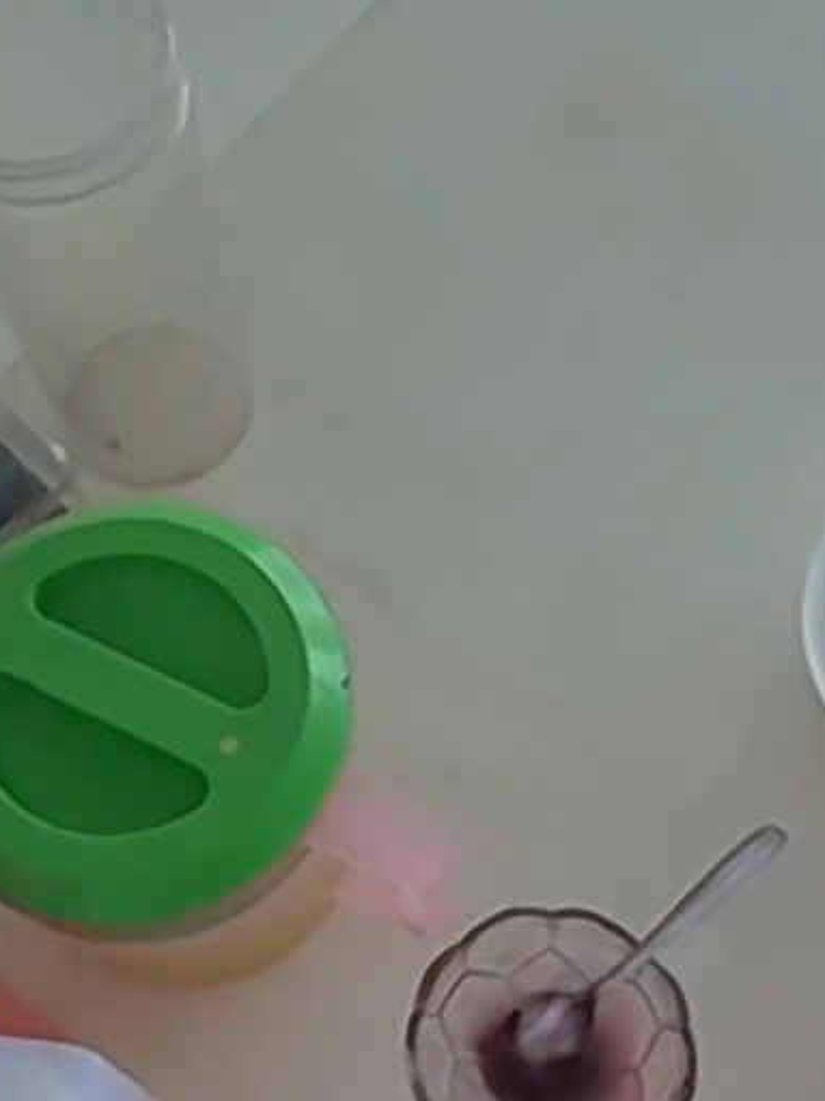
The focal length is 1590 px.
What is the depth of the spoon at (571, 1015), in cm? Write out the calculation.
Edge pixels: (513, 1051), (786, 844)
Actual size parallel to the image plane ~ 12.0 cm
Size in the image = sqrt((786 - 513)**2 + (1051 - 844)**2) = 343 px
Distance from the camera = focal length * actual size / size in the image = 1590 * 12.0 / 343 = 55.6 cm
